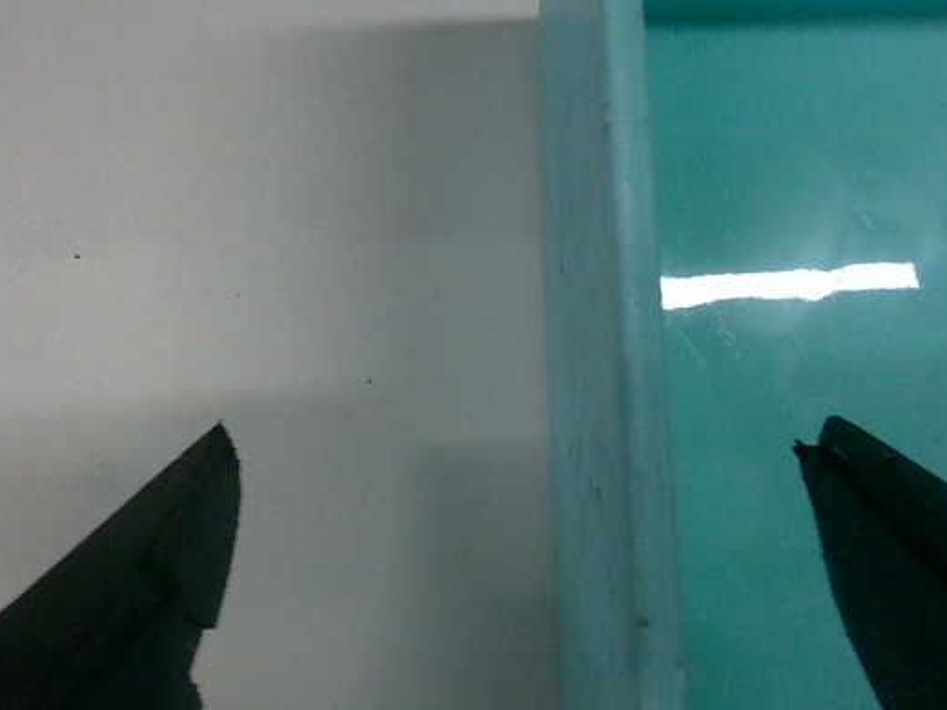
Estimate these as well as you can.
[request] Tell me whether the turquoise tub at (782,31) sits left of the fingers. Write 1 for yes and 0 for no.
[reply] 0
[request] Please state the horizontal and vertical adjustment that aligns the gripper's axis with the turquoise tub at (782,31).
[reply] The gripper should go 2.7 in to the right and 1.3 in up.
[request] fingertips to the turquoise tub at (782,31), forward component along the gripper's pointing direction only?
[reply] It's 4.3 in.
